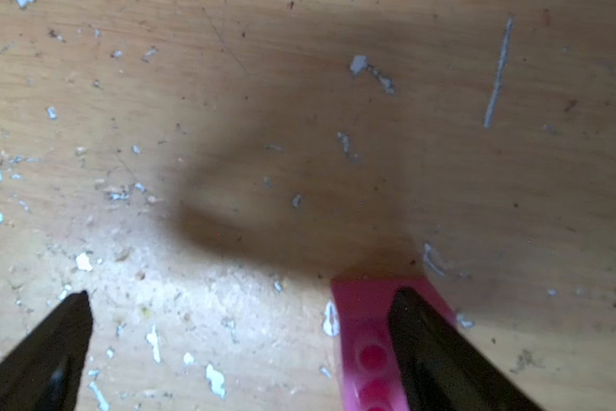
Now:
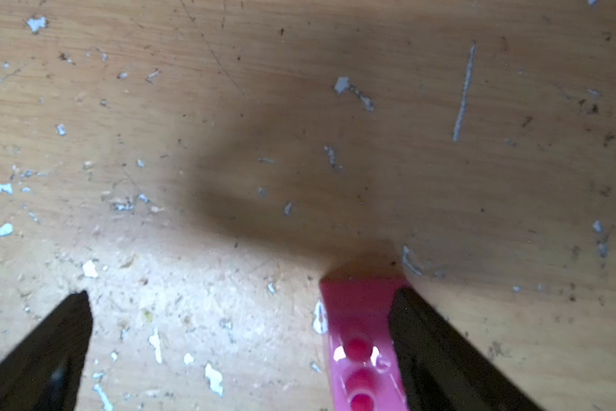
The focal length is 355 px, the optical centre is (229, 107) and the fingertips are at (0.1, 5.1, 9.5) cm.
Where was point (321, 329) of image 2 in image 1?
[331, 331]
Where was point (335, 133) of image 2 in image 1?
[350, 118]
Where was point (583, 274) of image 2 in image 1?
out of view
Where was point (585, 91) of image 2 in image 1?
out of view
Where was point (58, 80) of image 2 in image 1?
[47, 58]
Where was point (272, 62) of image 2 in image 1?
[281, 39]
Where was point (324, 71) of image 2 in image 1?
[339, 49]
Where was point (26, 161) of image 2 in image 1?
[15, 146]
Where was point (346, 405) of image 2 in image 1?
out of view
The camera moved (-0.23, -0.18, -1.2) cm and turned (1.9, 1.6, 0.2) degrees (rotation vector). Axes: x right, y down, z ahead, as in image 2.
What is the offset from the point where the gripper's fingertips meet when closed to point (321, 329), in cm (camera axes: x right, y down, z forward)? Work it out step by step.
In image 1: (331, 331)
Lens distortion: small
Without the rotation = (331, 331) rotated by (-1.9, -1.6, -0.2) degrees = (323, 346)
Disparity in y = 346 - 329 = 17 px
Pixels from centre = 346 - 107 = 239 px
Depth = (focal length × move down - pixels from centre × move ahead) / disparity = (355 × (-0.18) - 239 × (-1.2)) / 17 = (-63.9 - (-286.8)) / 17 = 222.9 / 17 = 13.1 cm
Right of the camera ≈ 3.4 cm
Down from the camera ≈ 7.6 cm
From the fingertips = (right, down, depth) - fingertips = (3.4, 7.6, 13.1) - (0.1, 5.1, 9.5) = (3.3, 2.5, 3.6) cm
Is that point where the fingertips would close? no
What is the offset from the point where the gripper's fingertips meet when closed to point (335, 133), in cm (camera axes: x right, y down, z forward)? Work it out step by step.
In image 1: (350, 118)
Lens distortion: small
Without the rotation = (350, 118) rotated by (-1.9, -1.6, -0.2) degrees = (339, 129)
Disparity in x = 339 - 335 = 4 px, too small to triangulate
Depth ≈ 12.9 cm
Right of the camera = (x - centre x) × depth / focal length = (335 - 229) × 12.9 / 355 = 3.9 cm
Down from the camera = (y - centre y) × depth / focal length = (133 - 107) × 12.9 / 355 = 0.9 cm
From the fingertips = (right, down, depth) - fingertips = (3.9, 0.9, 12.9) - (0.1, 5.1, 9.5) = (3.8, -4.2, 3.4) cm
Is that point where the fingertips would close? no
